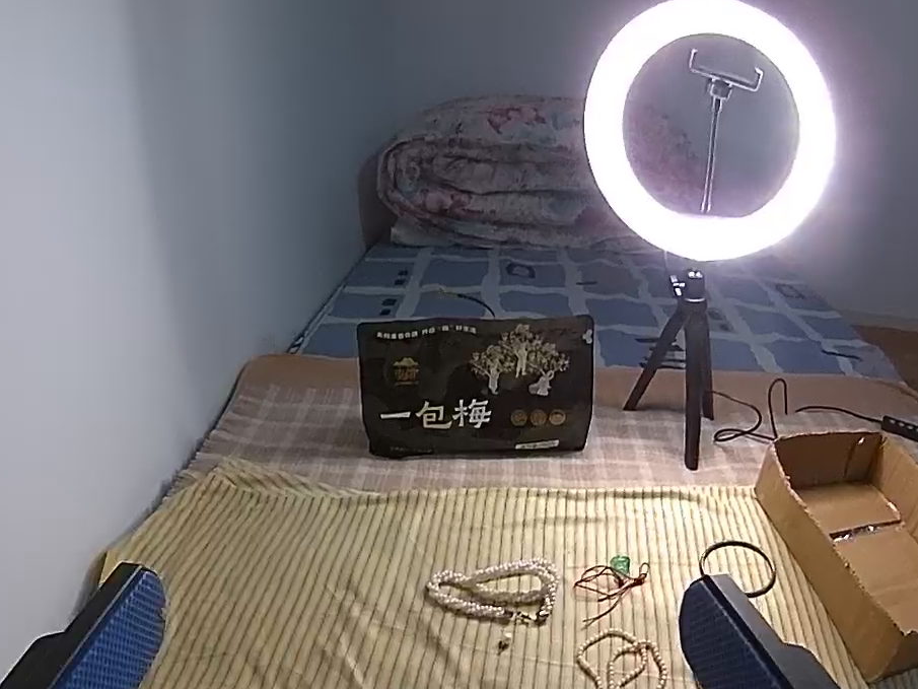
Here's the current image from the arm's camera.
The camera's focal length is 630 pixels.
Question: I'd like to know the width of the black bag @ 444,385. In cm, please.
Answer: 14 cm

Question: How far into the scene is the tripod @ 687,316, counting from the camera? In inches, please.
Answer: 24 in

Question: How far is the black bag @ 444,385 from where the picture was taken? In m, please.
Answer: 0.63 m

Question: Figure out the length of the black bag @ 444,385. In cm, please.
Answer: 24 cm

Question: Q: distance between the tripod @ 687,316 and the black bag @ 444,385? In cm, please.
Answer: 26 cm

